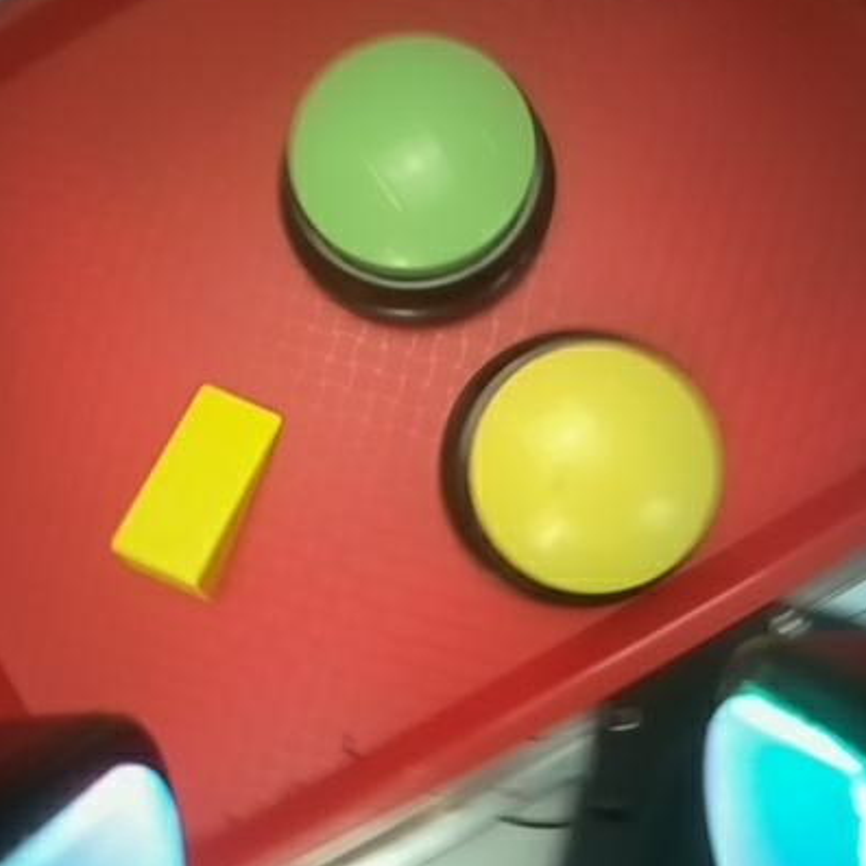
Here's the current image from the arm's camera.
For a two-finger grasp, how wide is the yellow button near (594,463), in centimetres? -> 7.8 centimetres
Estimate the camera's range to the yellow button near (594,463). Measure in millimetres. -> 194 millimetres
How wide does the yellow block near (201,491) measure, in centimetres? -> 3.1 centimetres
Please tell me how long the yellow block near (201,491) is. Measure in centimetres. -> 6.0 centimetres
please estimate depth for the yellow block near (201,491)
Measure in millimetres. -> 219 millimetres
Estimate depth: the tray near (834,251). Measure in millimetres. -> 232 millimetres
